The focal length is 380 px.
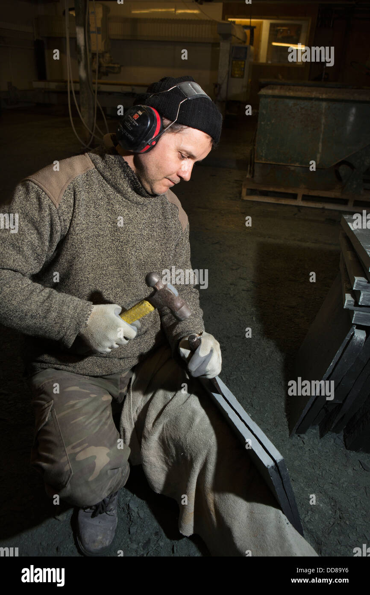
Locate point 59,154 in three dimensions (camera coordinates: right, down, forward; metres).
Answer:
(-2.41, -2.73, 7.30)

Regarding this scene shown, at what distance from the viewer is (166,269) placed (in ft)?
5.35

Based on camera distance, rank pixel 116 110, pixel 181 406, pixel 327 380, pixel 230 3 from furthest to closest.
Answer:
pixel 230 3, pixel 116 110, pixel 327 380, pixel 181 406

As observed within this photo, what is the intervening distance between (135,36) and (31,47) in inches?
164

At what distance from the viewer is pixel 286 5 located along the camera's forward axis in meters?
12.9

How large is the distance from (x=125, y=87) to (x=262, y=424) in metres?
9.83

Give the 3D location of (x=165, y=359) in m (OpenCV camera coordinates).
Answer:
(-0.09, 0.28, 1.70)

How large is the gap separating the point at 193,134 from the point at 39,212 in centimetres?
59

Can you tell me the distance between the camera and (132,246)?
1466mm

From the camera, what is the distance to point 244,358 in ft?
8.39

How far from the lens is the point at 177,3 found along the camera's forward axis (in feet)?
36.8

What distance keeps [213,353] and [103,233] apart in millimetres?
612

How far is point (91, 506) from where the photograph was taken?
1461 millimetres

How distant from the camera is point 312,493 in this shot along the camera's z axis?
176 centimetres

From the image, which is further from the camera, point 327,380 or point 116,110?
point 116,110

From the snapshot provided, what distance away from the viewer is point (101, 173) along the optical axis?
1.39 meters

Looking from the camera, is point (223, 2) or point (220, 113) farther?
point (223, 2)

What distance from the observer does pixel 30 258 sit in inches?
51.8

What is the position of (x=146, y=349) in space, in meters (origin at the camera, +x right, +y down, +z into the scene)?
(-0.17, 0.23, 1.70)

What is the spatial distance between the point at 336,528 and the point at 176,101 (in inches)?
71.3

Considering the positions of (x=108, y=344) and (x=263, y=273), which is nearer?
(x=108, y=344)

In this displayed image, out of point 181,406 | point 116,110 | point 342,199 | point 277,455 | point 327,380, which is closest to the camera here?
point 277,455
